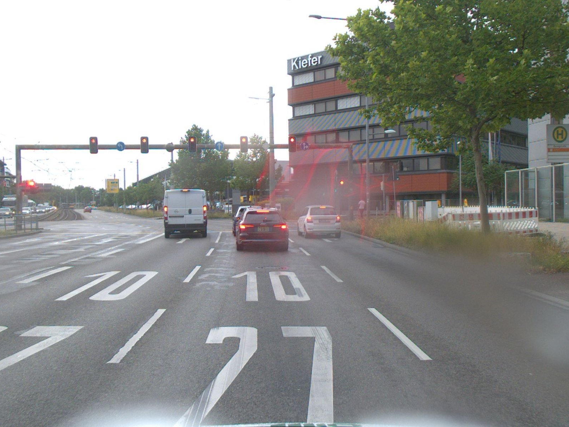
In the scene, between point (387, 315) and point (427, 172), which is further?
point (427, 172)

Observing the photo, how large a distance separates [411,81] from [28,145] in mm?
29163

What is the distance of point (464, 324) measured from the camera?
757 centimetres

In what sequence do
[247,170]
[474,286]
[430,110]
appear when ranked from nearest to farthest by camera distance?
[474,286], [430,110], [247,170]

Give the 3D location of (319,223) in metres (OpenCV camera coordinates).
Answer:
(1.57, 0.44, 25.93)

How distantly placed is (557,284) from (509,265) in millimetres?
2073

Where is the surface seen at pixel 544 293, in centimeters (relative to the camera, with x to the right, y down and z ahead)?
(459, 135, 1012)

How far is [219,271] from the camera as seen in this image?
1329cm

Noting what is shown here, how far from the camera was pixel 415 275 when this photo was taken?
12663mm

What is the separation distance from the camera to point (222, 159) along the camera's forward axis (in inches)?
2758

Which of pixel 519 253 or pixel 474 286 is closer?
pixel 474 286

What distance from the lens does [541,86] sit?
15029mm

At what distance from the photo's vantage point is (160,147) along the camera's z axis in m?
38.2

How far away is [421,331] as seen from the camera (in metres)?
7.11

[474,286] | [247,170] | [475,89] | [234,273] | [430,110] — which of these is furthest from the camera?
[247,170]

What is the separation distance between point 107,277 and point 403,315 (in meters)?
6.60

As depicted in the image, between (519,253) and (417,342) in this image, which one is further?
(519,253)

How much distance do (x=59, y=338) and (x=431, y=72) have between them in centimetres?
1100

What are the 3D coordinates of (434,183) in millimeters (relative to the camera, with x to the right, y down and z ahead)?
(16665, -3163, 63845)

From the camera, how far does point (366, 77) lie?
17.6m

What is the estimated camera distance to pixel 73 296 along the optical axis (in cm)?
970

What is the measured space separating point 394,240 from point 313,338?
15.3 metres

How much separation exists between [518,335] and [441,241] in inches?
409
